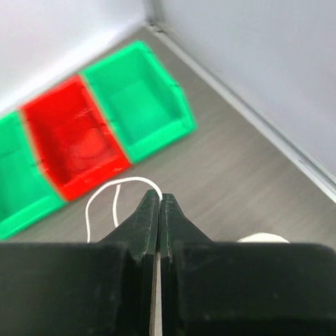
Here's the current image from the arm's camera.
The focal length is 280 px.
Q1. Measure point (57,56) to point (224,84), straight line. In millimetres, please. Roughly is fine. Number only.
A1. 355

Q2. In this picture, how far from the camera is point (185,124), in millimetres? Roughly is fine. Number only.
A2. 433

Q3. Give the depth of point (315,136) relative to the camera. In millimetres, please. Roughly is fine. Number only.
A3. 414

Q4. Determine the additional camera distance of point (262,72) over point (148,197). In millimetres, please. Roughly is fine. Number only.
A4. 302

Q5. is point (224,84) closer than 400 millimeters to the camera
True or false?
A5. False.

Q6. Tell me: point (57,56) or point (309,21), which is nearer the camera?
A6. point (309,21)

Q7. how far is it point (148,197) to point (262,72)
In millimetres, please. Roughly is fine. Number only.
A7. 380

